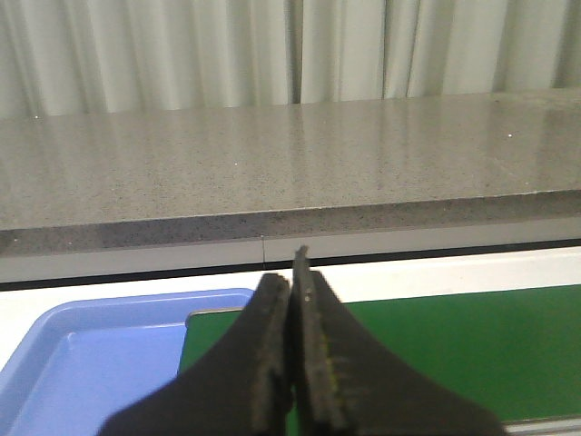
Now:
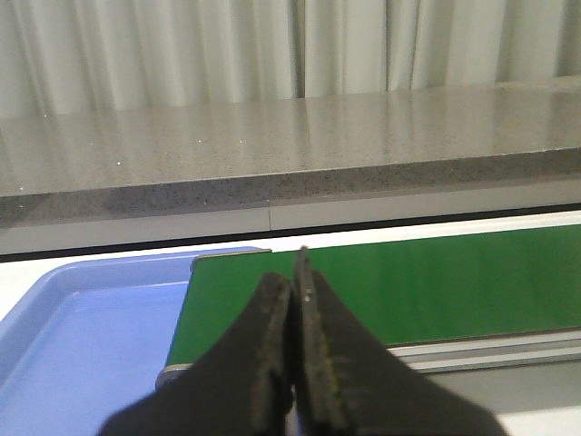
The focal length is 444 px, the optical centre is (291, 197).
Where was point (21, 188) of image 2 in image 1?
[14, 220]
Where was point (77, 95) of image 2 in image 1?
[69, 97]
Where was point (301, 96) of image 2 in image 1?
[297, 101]
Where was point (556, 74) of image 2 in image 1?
[553, 85]
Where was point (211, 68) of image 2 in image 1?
[206, 72]
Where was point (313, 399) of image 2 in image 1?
on the gripper
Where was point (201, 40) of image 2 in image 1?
[196, 43]
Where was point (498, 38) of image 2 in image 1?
[497, 47]
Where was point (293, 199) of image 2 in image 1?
[287, 234]
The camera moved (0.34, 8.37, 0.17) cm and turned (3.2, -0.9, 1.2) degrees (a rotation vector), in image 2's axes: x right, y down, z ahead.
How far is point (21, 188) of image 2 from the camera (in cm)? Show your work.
Match in image 1: (14, 220)
Lens distortion: small
Without the rotation = (14, 220) rotated by (-3.2, 0.9, -1.2) degrees = (23, 250)
Shift in y = 250 − 188 = 62 px
Pixels from centre = 250 − 197 = 53 px
Depth = (focal length × move down − pixels from centre × move ahead) ÷ shift = (444 × 8.37 − 53 × 0.17) ÷ 62 = (3716.28 − 9.01) ÷ 62 = 3707.27 ÷ 62 = 59.8 cm
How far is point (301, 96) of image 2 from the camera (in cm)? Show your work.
Match in image 1: (297, 101)
Lens distortion: small
Without the rotation = (297, 101) rotated by (-3.2, 0.9, -1.2) degrees = (302, 126)
Shift in y = 126 − 96 = 30 px
Pixels from centre = 126 − 197 = -71 px
Depth = (focal length × move down − pixels from centre × move ahead) ÷ shift = (444 × 8.37 − (-71) × 0.17) ÷ 30 = (3716.28 − (-12.07)) ÷ 30 = 3728.35 ÷ 30 = 124.3 cm
